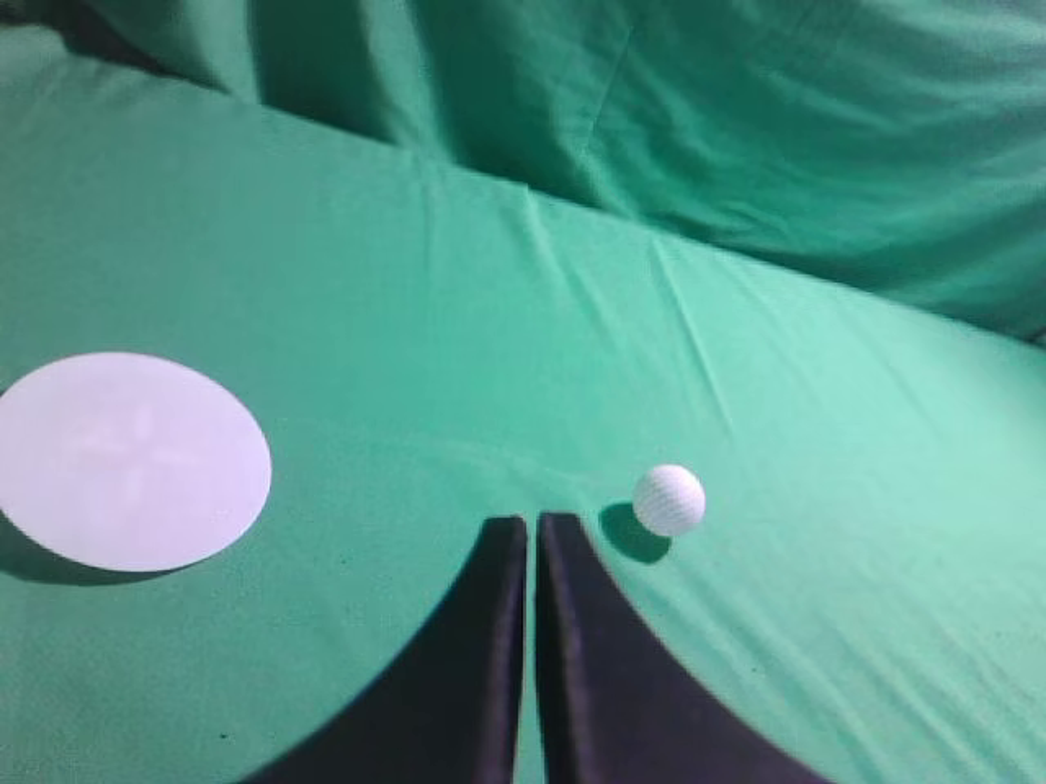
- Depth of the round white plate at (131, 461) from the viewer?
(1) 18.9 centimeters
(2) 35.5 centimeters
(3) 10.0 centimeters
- 2
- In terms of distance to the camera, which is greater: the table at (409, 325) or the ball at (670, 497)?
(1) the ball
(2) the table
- 2
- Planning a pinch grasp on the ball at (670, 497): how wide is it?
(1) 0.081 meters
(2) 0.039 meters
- 2
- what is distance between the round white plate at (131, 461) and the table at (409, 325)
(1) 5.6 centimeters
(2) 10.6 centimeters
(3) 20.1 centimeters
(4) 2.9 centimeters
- 3
